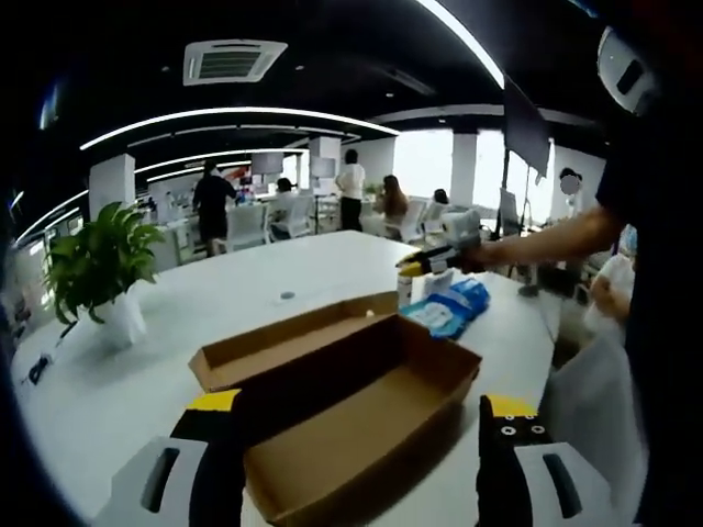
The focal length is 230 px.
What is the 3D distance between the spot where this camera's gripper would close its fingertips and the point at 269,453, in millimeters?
207

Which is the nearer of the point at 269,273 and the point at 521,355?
the point at 521,355

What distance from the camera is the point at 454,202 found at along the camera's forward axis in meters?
4.330

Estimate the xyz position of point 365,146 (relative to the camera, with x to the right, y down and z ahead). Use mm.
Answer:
(53, -3686, 5375)

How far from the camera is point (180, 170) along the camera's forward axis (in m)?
3.997

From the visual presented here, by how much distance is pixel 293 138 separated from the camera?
5215 mm

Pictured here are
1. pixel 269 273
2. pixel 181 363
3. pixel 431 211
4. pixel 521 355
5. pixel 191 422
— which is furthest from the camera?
pixel 431 211

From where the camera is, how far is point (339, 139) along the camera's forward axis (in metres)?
5.212

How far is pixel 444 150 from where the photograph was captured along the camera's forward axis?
4.068 meters

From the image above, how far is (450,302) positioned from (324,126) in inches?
225.61

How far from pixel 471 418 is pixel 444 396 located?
0.189 feet

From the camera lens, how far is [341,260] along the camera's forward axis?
85.2 centimetres

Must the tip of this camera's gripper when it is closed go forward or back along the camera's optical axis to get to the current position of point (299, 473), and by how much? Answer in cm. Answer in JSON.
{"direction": "forward", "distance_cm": 6.8}

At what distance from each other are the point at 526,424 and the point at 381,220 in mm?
2823

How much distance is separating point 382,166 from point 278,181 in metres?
3.399

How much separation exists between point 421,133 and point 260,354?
545.5cm

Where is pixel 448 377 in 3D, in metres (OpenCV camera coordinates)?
(0.127, 0.136, 0.311)

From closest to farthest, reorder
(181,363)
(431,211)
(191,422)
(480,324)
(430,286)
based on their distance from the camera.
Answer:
(191,422)
(181,363)
(480,324)
(430,286)
(431,211)

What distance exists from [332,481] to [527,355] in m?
0.436

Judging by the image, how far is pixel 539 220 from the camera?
118.69 inches

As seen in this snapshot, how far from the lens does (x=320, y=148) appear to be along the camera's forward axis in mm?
4959

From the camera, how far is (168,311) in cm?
45.9

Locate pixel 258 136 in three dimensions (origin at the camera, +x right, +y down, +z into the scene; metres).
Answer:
(-2.742, -3.907, 4.721)

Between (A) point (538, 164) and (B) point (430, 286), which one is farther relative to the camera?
(A) point (538, 164)

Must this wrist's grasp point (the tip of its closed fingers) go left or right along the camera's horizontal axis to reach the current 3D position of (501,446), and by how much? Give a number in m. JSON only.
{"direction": "right", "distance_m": 0.053}

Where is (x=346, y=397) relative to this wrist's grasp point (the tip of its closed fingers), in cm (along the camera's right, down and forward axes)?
(-2.2, 11.2, 18.5)

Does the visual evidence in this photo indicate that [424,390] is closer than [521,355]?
Yes
